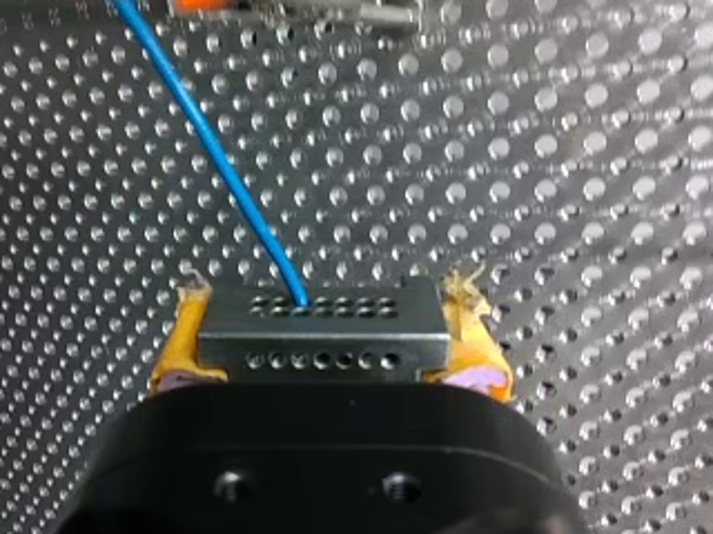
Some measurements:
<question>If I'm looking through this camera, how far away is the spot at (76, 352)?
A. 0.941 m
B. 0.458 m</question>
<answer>B.</answer>
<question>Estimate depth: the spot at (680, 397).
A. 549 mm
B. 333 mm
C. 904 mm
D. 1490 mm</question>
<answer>B.</answer>
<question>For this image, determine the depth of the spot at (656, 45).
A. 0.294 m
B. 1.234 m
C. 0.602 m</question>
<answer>A.</answer>
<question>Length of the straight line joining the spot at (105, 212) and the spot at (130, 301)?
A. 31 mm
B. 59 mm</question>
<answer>B.</answer>
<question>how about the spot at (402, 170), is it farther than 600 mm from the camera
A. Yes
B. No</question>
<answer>B.</answer>
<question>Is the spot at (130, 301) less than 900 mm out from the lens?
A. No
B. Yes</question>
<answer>B.</answer>
